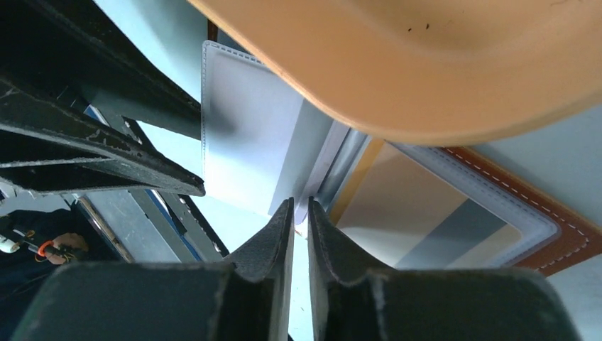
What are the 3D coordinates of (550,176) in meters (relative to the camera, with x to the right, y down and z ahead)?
(0.071, 0.002, 0.086)

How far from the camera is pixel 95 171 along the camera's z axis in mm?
134

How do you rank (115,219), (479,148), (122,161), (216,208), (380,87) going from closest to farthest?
(380,87)
(479,148)
(122,161)
(216,208)
(115,219)

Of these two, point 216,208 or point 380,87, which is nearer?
point 380,87

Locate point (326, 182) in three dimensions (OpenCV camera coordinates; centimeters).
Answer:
(1.0, 0.5, 13.5)

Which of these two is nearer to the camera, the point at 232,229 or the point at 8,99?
the point at 8,99

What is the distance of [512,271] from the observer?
3.3 cm

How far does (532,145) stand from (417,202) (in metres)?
0.037

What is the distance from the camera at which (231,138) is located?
134mm

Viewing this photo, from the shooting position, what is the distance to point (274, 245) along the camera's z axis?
3.50 inches

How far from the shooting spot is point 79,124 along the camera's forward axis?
0.103 metres

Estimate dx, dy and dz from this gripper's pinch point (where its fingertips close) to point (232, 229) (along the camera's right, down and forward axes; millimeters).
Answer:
(-55, 30, 94)

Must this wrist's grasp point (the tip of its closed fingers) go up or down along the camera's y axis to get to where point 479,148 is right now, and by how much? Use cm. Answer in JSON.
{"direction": "up", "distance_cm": 2.4}

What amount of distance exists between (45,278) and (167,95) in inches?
39.57

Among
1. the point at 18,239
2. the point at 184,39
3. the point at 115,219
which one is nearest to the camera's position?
the point at 184,39

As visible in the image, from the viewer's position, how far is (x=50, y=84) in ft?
0.438

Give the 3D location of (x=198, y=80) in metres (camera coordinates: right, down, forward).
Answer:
(-0.058, -0.049, 0.167)

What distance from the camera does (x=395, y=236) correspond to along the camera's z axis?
12.0 cm

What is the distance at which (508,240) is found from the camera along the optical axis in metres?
0.094

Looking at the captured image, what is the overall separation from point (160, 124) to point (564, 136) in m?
0.152

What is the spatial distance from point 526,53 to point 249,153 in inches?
4.06

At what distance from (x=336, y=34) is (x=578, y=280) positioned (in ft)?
0.351

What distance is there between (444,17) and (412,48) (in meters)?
0.010

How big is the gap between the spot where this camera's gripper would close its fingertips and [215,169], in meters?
0.045

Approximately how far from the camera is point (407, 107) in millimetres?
67

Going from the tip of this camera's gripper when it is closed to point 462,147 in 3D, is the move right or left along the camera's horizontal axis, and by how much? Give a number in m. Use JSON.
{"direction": "right", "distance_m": 0.050}

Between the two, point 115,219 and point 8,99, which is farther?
point 115,219
